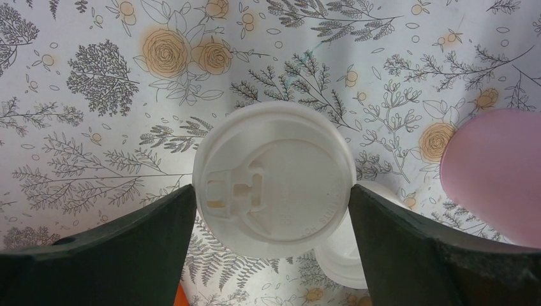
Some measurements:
the spot at pixel x=202, y=197 distance from lens - 14.5 centimeters
the spot at pixel x=206, y=116 depth (from camera) - 24.8 centimeters
distance between the spot at pixel x=342, y=238 and the spot at pixel x=202, y=197 - 14.4 centimeters
the spot at pixel x=275, y=286 depth value - 30.7 centimeters
the spot at pixel x=206, y=116 to the spot at pixel x=500, y=159 straight line - 24.1 centimeters
